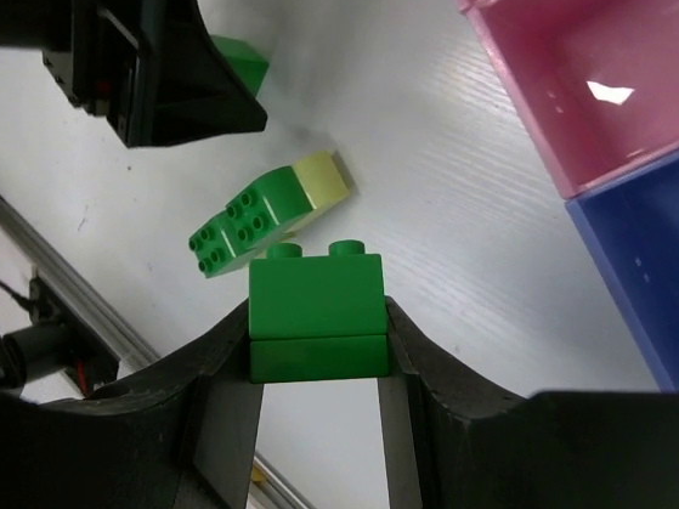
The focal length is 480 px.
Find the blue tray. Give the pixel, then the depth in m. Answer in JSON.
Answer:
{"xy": [671, 284], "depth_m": 0.204}

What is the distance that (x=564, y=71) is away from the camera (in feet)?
0.687

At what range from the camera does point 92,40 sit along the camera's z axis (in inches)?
8.45

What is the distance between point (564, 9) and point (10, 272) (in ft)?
2.376

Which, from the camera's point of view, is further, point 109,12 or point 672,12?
point 109,12

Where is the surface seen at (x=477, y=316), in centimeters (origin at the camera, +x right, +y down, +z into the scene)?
(7.7, 3.4, 26.4)

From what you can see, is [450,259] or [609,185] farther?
[450,259]

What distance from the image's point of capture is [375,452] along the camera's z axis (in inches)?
12.98

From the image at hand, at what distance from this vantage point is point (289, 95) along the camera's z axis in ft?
1.020

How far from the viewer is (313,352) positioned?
0.352 feet

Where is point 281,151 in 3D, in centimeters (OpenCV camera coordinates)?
(-4.0, -7.1, 32.5)

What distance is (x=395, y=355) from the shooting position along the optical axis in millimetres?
98

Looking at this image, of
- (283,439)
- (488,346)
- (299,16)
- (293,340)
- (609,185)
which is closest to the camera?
(293,340)

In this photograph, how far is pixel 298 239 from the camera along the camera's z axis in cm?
33.2

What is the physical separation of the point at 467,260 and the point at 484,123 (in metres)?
0.073

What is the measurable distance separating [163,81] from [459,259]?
180mm

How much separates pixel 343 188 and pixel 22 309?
1.902 ft

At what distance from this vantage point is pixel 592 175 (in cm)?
17.8
